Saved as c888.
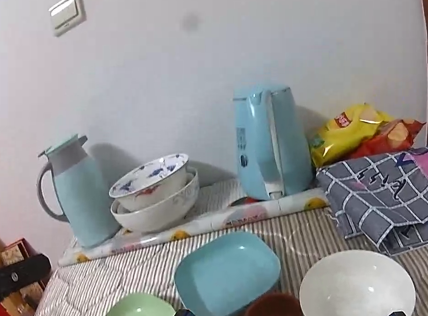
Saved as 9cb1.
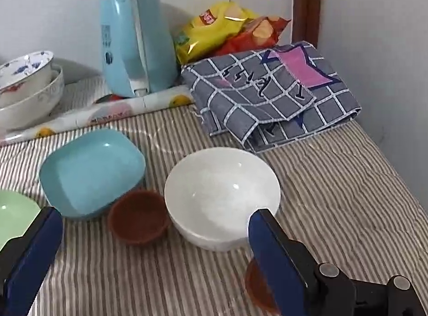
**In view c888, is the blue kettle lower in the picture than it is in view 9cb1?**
yes

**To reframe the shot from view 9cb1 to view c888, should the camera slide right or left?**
left

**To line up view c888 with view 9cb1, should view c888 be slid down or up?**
up

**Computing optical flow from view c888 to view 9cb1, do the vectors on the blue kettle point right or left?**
left

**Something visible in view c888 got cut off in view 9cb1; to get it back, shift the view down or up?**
up

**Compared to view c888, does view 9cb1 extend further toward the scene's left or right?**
right

